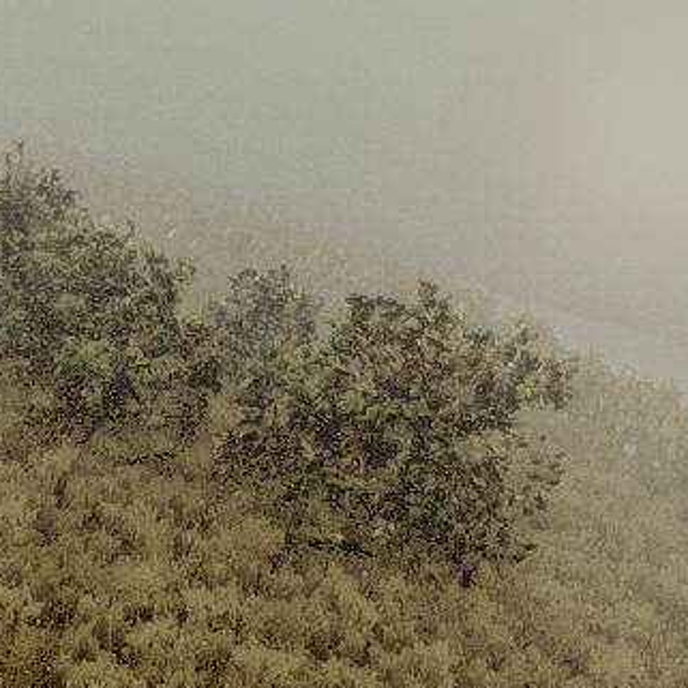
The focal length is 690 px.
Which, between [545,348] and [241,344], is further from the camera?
[545,348]

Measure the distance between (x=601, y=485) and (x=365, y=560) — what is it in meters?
7.39

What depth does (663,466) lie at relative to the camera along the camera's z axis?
659 inches

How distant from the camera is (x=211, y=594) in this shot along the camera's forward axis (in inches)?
286

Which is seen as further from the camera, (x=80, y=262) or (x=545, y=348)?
(x=545, y=348)

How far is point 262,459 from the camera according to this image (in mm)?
10606

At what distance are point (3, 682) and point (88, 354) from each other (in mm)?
4156

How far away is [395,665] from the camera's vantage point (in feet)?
23.7

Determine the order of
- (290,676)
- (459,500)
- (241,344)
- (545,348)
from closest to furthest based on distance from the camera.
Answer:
(290,676), (459,500), (241,344), (545,348)

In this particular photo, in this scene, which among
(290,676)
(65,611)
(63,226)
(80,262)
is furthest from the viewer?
(63,226)

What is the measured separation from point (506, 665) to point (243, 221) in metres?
26.5

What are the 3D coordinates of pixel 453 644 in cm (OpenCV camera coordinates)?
(116, 326, 794)

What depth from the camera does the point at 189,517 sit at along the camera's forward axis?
886 cm

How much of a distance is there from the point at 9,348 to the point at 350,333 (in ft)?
18.7

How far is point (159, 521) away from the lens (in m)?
7.93

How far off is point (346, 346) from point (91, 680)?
4895mm

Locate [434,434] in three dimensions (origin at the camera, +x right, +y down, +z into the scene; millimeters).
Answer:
(1073, 1070, 8669)

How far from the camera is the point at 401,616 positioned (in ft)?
26.0

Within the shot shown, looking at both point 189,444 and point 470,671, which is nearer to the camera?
point 470,671

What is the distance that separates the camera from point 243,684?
6481 mm

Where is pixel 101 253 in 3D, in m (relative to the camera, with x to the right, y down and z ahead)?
(-3.80, -1.43, 10.36)
